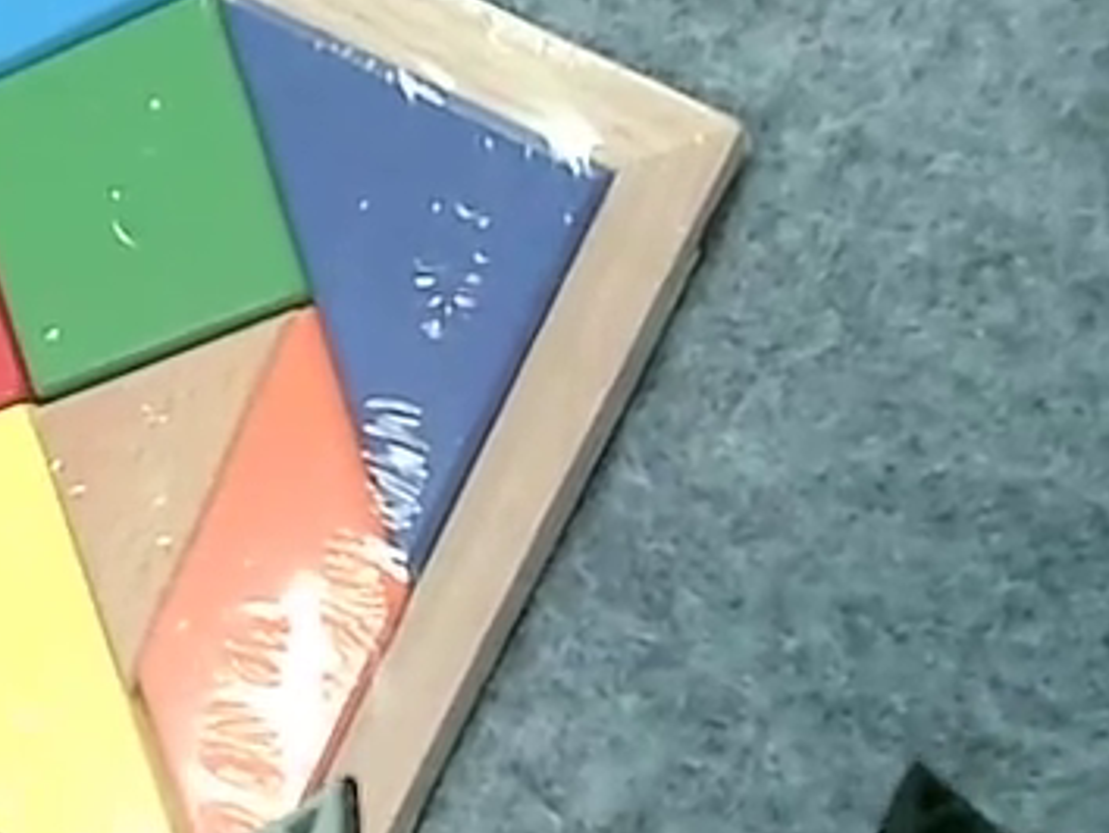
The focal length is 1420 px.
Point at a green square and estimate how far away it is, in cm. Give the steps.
Pixel: (114, 161)
Endpoints: (76, 47), (177, 350)
Span in pixels = √((177 − 76)² + (350 − 47)²) = 319 px
Actual span ≈ 3.4 cm
Depth = focal length × actual span ÷ span in pixels = 1420 × 3.4 ÷ 319 = 15.1 cm
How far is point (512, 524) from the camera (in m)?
0.149
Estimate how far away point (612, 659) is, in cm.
15.6
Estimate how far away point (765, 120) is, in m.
0.146
